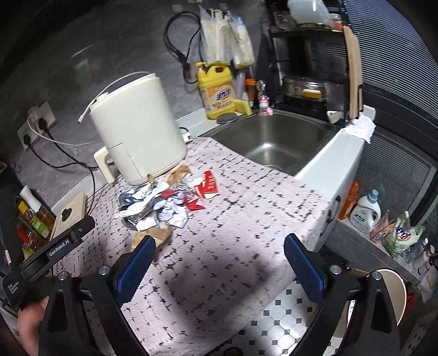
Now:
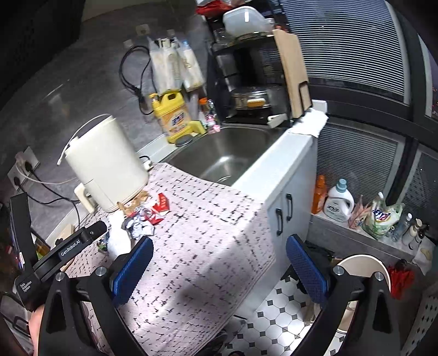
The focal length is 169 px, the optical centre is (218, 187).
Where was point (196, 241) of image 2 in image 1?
[257, 236]
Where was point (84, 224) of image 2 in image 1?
[99, 196]
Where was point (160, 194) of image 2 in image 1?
[207, 172]
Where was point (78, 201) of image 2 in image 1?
[97, 168]
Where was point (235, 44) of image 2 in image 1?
[294, 30]
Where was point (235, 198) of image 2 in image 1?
[300, 191]
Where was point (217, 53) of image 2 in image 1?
[273, 35]
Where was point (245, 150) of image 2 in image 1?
[291, 141]
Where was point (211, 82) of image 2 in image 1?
[262, 63]
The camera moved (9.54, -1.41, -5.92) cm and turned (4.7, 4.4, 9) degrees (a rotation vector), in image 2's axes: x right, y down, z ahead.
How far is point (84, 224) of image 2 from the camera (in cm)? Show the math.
Same point in image 1: (99, 196)
Lens distortion: too large to triangulate
Depth by eye ~ 48.5 cm
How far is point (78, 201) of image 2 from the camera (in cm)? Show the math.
Same point in image 1: (97, 168)
Lens distortion: too large to triangulate
Depth by eye ~ 52.4 cm
